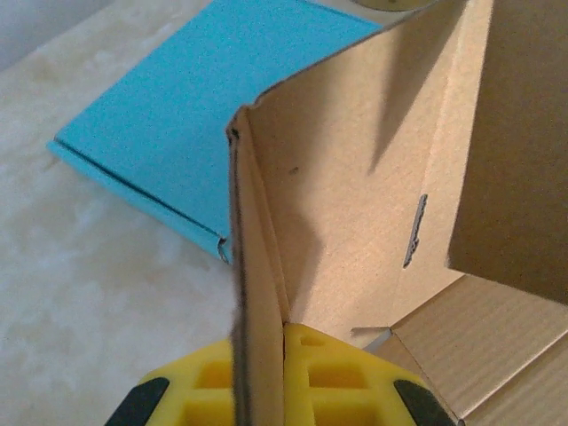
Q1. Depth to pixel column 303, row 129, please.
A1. Looks like 6.7 centimetres.

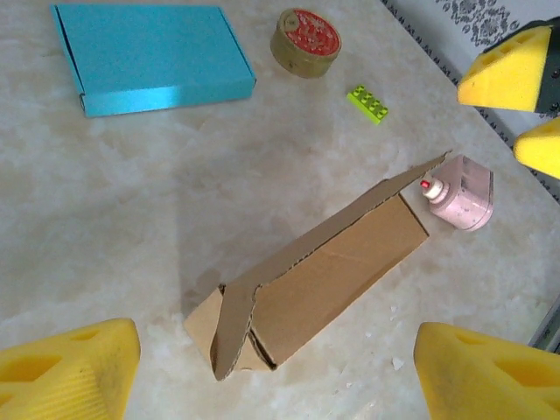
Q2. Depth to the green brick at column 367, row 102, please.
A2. Looks like 51.2 centimetres.

